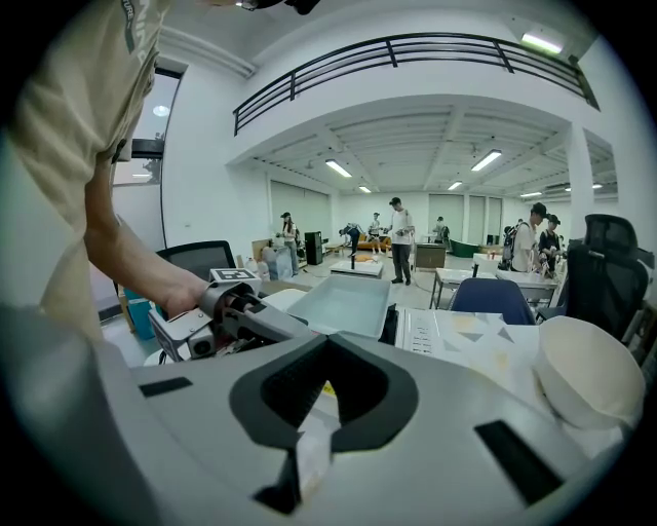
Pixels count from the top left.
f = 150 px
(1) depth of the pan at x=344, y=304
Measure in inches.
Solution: It's 13.3 inches away.
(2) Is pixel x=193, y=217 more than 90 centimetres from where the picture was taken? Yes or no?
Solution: yes
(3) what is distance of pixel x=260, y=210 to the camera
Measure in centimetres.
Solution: 343.1 centimetres from the camera.
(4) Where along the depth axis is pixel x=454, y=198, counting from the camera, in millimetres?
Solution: The camera is 4478 millimetres from pixel x=454, y=198.
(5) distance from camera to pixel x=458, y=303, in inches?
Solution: It's roughly 18.8 inches from the lens.
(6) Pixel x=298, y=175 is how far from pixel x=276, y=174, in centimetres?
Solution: ~87.5 centimetres
